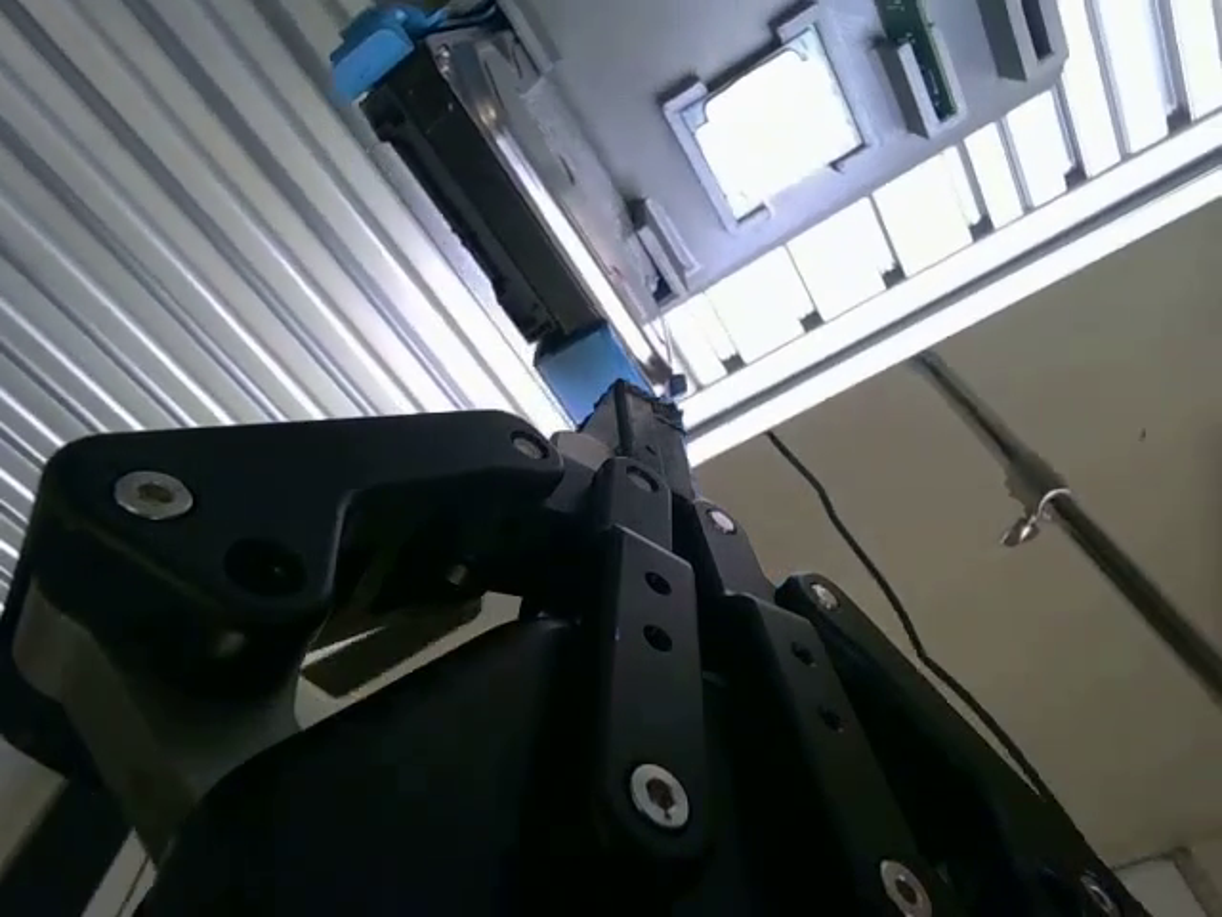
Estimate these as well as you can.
1. teleop here, will the chip fit between the pads at 90 mm open? Reply YES or NO.
YES
2. From this vantage point, how far off is the chip? (in millimetres)
274 mm
3. What's the distance to the disk from the camera position? (in millimetres)
155 mm
